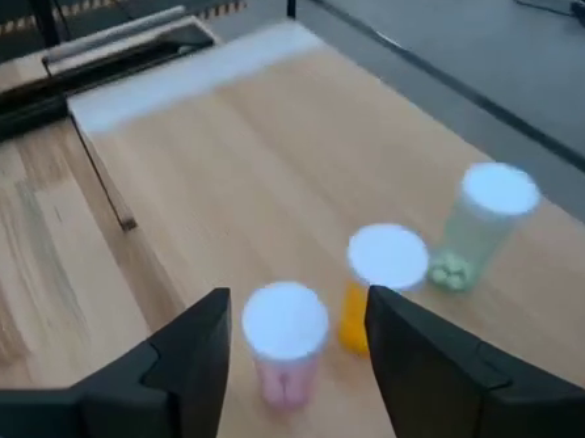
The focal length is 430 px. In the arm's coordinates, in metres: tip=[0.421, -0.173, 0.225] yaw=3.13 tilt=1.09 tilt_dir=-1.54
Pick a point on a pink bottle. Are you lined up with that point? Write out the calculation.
Pink bottle: pixel (285, 338)
Where the gripper would land if lowered straight down: (301, 340)
Offset right in the picture ≈ -0.005 m
Offset up in the picture ≈ 0.001 m
Picture right, in the arm's axes = (cos(yaw), sin(yaw)) = (cos(3.13), sin(3.13)) = (-1.000, 0.012)
Picture up, in the arm's axes = (-sin(yaw), cos(yaw)) = (-0.012, -1.000)
Move = offset right × picture right + offset up × picture up = -0.005 × (-1.000, 0.012) + 0.001 × (-0.012, -1.000) = (0.005, -0.001) m
New position = tip + move = (0.421, -0.173) + (0.005, -0.001) = (0.426, -0.174) m
Length of the move = √(0.005² + (-0.001)²) = 0.005 m
Lined up (within 0.02 m)? 0.005 < 0.02, so yes
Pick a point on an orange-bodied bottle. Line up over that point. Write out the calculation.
Orange-bodied bottle: pixel (386, 255)
Where the gripper would land if lowered straight down: (301, 340)
Offset right in the picture ≈ 0.030 m
Offset up in the picture ≈ 0.030 m
Picture right, in the arm's axes = (cos(yaw), sin(yaw)) = (cos(3.13), sin(3.13)) = (-1.000, 0.012)
Picture up, in the arm's axes = (-sin(yaw), cos(yaw)) = (-0.012, -1.000)
Move = offset right × picture right + offset up × picture up = 0.030 × (-1.000, 0.012) + 0.030 × (-0.012, -1.000) = (-0.030, -0.030) m
New position = tip + move = (0.421, -0.173) + (-0.030, -0.030) = (0.391, -0.203) m
Length of the move = √((-0.030)² + (-0.030)²) = 0.042 m
Lined up to begin with (within 0.02 m)? 0.042 ≥ 0.02, so no
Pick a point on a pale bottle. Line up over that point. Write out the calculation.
Pale bottle: pixel (479, 231)
Where the gripper would land if lowered straight down: (301, 340)
Offset right in the picture ≈ 0.072 m
Offset up in the picture ≈ 0.052 m
Picture right, in the arm's axes = (cos(yaw), sin(yaw)) = (cos(3.13), sin(3.13)) = (-1.000, 0.012)
Picture up, in the arm's axes = (-sin(yaw), cos(yaw)) = (-0.012, -1.000)
Move = offset right × picture right + offset up × picture up = 0.072 × (-1.000, 0.012) + 0.052 × (-0.012, -1.000) = (-0.073, -0.051) m
New position = tip + move = (0.421, -0.173) + (-0.073, -0.051) = (0.348, -0.224) m
Length of the move = √((-0.073)² + (-0.051)²) = 0.089 m
Lined up to begin with (within 0.02 m)? 0.089 ≥ 0.02, so no
